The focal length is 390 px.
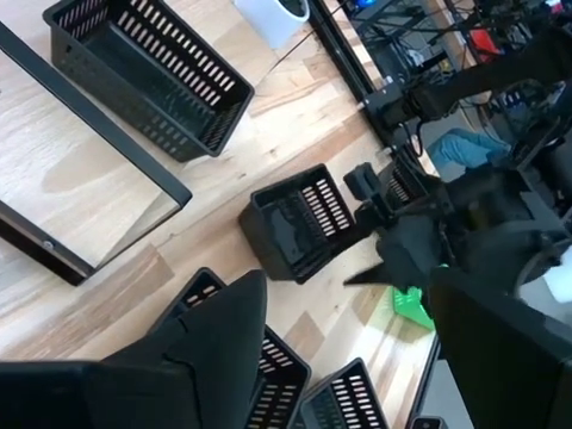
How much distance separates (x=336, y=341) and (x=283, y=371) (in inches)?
5.29

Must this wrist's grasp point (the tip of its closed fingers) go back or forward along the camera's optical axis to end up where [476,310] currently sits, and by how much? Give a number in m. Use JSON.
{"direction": "back", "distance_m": 0.032}

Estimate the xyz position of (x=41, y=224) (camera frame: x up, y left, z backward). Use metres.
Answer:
(-0.007, 0.172, -0.281)

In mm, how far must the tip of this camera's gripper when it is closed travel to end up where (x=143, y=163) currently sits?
134

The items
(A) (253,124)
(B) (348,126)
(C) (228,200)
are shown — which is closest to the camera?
(C) (228,200)

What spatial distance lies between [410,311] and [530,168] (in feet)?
1.115

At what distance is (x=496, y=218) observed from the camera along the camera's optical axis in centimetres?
30.4

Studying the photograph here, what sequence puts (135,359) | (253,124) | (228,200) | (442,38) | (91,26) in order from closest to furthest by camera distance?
(135,359) < (91,26) < (228,200) < (253,124) < (442,38)

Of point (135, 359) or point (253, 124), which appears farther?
point (253, 124)

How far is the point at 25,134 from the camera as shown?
0.968 feet

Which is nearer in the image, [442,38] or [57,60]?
[57,60]

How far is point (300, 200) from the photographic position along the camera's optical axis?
0.512m

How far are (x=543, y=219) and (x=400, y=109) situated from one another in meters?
0.519

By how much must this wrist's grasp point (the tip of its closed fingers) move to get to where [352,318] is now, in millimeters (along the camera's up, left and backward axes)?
(-126, -76, -426)

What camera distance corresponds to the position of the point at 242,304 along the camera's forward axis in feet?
0.273

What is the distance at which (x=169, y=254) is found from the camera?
1.271 feet

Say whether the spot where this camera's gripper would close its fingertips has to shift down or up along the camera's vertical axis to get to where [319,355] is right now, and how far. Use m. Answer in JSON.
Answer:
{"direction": "down", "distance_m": 0.153}

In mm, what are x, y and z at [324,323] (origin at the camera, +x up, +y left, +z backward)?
(-141, -51, -495)

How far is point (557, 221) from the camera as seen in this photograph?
28.5 centimetres

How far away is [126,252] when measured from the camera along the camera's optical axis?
1.177 ft

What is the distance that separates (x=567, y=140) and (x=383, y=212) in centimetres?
17.3

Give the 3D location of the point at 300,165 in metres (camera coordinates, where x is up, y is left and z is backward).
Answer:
(0.074, -0.023, -0.581)

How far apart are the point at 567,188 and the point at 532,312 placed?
327 millimetres

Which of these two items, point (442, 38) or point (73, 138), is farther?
point (442, 38)

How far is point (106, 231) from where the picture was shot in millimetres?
310

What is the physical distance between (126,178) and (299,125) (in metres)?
0.338

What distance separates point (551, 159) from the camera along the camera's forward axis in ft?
1.040
